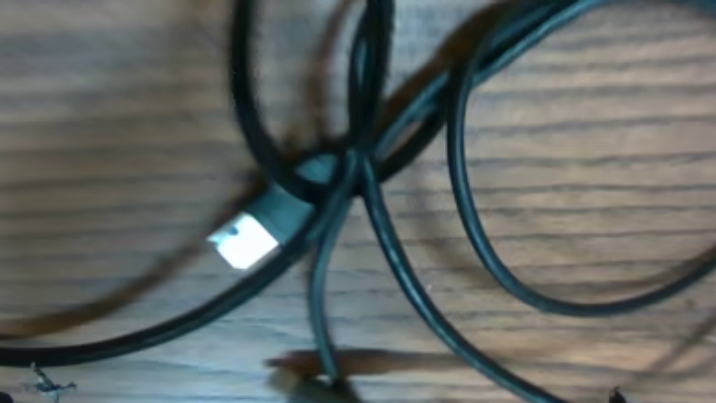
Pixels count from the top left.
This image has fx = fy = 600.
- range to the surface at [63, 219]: 15 centimetres.
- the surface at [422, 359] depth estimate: 18 centimetres.
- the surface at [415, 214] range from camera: 17 centimetres.
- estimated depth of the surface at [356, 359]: 17 centimetres.
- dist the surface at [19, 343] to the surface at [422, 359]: 11 centimetres.
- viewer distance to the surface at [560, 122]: 17 centimetres.
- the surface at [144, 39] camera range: 14 centimetres.
